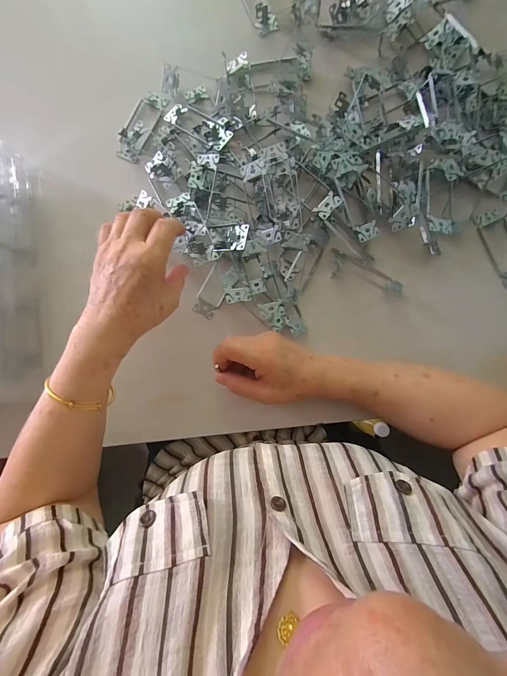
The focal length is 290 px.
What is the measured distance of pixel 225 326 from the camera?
1.351ft

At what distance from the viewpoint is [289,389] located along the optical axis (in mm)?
335

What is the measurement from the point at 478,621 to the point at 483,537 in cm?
7.1

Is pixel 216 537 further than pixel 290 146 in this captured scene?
No

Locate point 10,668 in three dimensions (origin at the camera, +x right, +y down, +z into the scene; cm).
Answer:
(-14.3, 19.4, 17.0)

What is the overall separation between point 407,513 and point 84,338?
32.1cm

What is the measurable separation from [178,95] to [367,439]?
0.609m

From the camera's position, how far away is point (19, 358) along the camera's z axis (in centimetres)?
36.4

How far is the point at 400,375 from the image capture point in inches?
13.53

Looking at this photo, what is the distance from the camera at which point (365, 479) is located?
254 mm

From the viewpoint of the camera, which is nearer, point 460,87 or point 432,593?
point 432,593

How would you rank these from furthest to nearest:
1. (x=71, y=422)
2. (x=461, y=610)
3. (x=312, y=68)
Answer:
(x=312, y=68) → (x=71, y=422) → (x=461, y=610)

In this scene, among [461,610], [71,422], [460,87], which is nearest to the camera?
[461,610]

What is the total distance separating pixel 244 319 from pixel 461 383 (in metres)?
0.269

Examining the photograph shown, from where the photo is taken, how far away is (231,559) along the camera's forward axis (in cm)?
21.2

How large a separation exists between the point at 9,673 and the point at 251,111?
0.561 meters

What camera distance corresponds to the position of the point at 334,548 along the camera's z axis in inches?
8.61

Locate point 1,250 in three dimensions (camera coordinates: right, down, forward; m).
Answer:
(-0.316, -0.110, 0.362)

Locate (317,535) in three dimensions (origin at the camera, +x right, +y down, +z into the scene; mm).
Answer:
(50, 152, 222)

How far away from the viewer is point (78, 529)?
265mm

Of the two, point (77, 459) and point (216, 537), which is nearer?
point (216, 537)

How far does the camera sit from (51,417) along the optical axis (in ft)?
0.925

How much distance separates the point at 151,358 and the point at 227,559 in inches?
11.37
